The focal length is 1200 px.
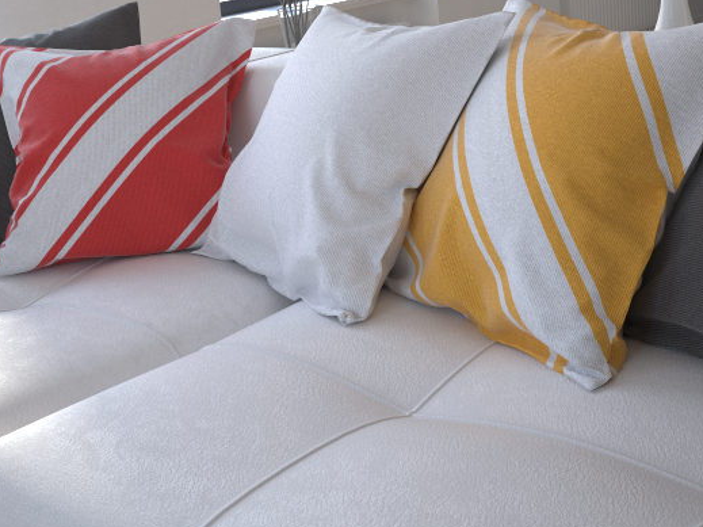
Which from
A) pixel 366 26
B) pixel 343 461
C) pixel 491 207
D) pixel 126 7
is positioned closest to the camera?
pixel 343 461

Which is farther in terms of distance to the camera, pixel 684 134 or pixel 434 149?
pixel 434 149

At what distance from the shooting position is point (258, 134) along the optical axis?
1960 millimetres

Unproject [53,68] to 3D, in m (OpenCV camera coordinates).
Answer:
(-0.55, -0.36, 2.18)

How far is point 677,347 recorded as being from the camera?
152cm

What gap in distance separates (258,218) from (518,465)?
76cm

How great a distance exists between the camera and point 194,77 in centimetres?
219

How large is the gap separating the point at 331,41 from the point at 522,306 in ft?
2.04

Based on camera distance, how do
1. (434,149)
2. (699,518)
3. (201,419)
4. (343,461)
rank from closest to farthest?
(699,518) → (343,461) → (201,419) → (434,149)

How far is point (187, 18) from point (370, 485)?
122 inches

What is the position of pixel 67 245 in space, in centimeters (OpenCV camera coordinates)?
(-50, -3, 209)

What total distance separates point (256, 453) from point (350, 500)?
0.17m

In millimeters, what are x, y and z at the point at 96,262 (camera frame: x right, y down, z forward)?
(-461, -1, 2150)

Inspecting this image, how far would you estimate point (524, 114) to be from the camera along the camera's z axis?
1.60 m

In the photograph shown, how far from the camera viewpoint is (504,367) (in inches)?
61.5

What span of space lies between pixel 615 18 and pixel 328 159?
16.6 feet

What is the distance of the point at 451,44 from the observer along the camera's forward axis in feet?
5.78

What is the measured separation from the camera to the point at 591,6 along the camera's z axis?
6.28 meters

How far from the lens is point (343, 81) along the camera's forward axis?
182 cm

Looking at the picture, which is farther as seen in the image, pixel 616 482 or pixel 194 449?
pixel 194 449

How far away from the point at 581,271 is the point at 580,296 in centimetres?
3

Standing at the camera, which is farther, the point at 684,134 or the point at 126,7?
the point at 126,7

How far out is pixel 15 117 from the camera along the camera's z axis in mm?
2228
